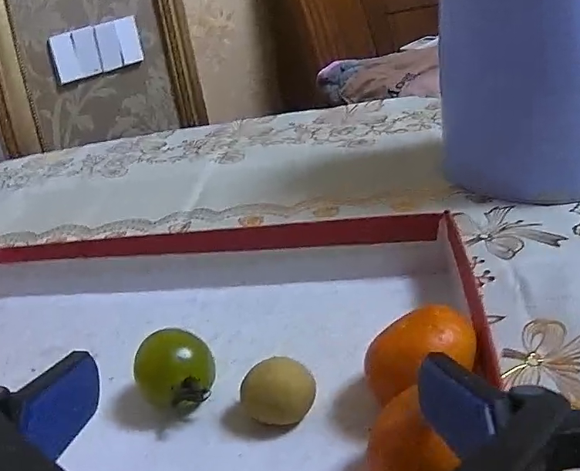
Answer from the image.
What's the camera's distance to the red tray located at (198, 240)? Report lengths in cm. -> Approx. 31.3 centimetres
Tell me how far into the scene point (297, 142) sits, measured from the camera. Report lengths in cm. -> Approx. 54.8 centimetres
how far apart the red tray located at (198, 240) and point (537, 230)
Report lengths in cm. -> Approx. 20.0 centimetres
